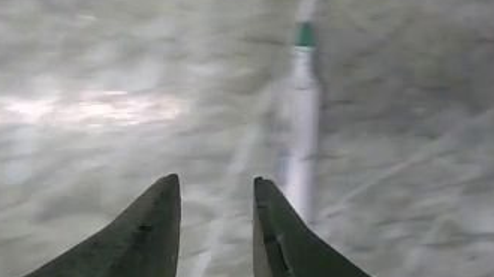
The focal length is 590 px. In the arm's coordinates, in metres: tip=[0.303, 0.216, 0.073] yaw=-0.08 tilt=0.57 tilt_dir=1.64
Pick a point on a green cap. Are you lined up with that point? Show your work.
Green cap: pixel (304, 38)
Going straight down, the gripper lands at: (236, 124)
Error right in the image ≈ 0.022 m
Error up in the image ≈ 0.030 m
Image right, in the arm's axes = (cos(yaw), sin(yaw)) = (cos(-0.08), sin(-0.08)) = (0.997, -0.080)
Image up, in the arm's axes = (-sin(yaw), cos(yaw)) = (0.080, 0.997)
Move = error right × image right + error up × image up = 0.022 × (0.997, -0.080) + 0.030 × (0.080, 0.997) = (0.024, 0.028) m
Goal = tip + move = (0.303, 0.216) + (0.024, 0.028) = (0.327, 0.244) m
Length of the move = √(0.024² + 0.028²) = 0.037 m
Lined up (within 0.02 m)? 0.037 ≥ 0.02, so no
